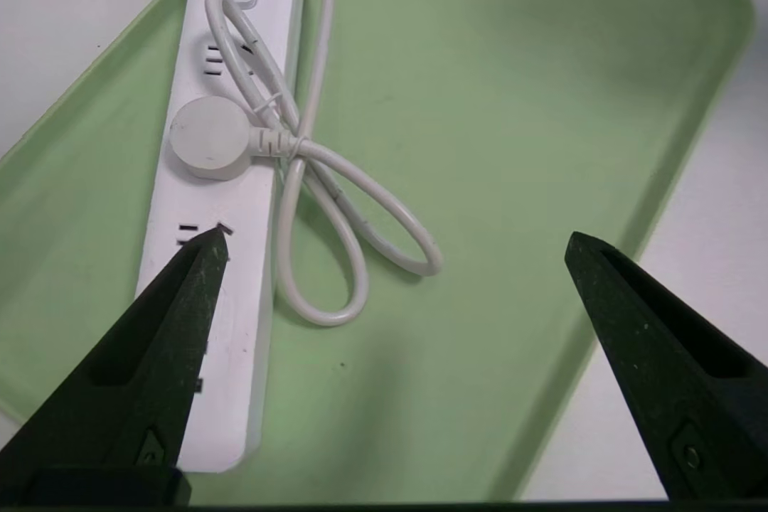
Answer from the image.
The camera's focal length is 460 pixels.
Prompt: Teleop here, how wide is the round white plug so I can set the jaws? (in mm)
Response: Roughly 30 millimeters.

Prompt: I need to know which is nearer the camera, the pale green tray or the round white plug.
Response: Pretty sure it's the round white plug.

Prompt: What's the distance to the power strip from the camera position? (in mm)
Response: 185 millimeters.

